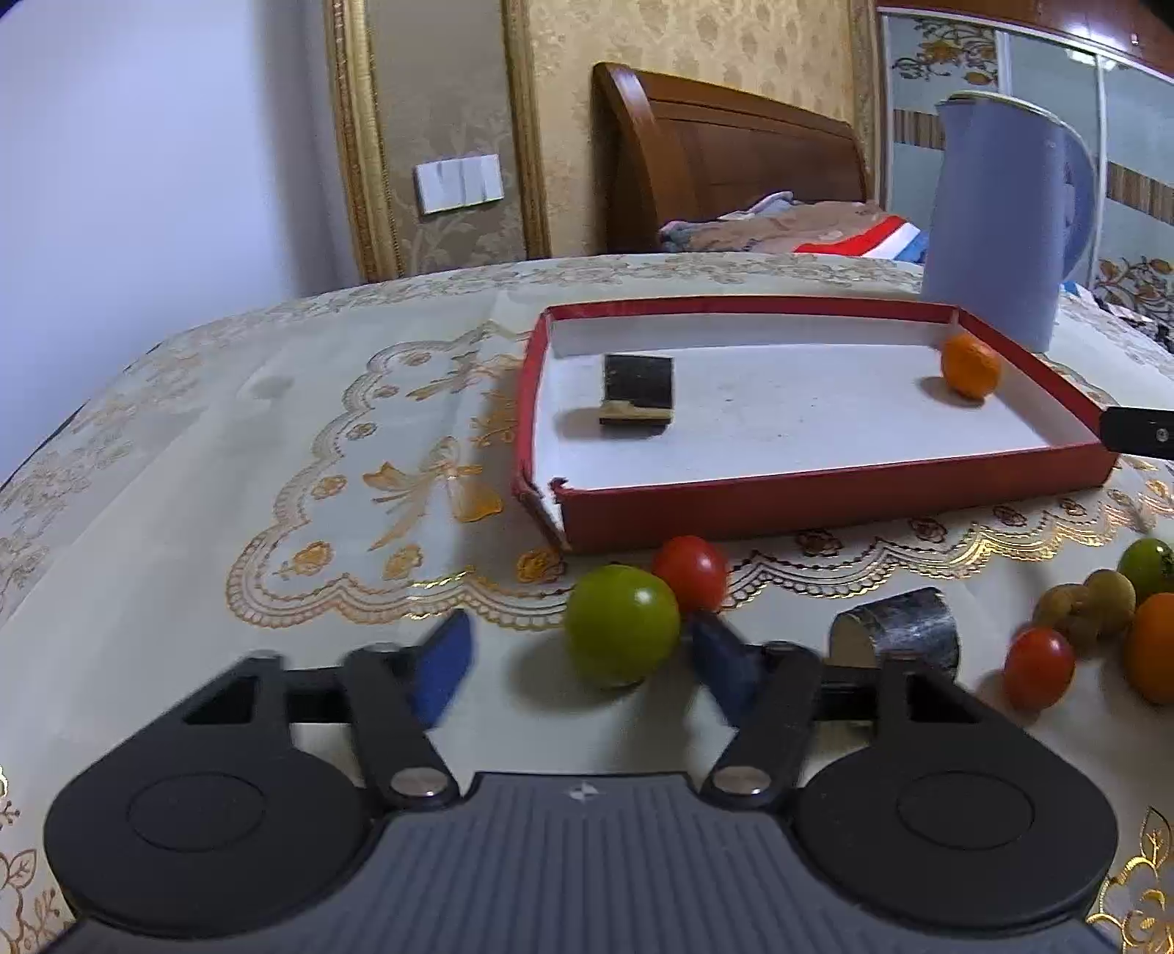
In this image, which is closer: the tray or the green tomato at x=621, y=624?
the green tomato
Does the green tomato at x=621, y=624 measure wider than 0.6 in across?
yes
